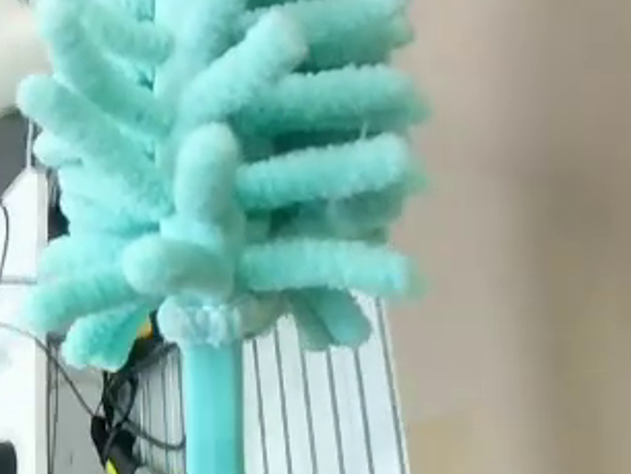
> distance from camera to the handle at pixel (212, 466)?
117 millimeters
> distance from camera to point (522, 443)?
324 millimeters
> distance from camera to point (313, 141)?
112 millimeters
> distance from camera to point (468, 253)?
376 millimeters
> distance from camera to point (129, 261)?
103 millimeters
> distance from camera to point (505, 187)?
369 millimeters
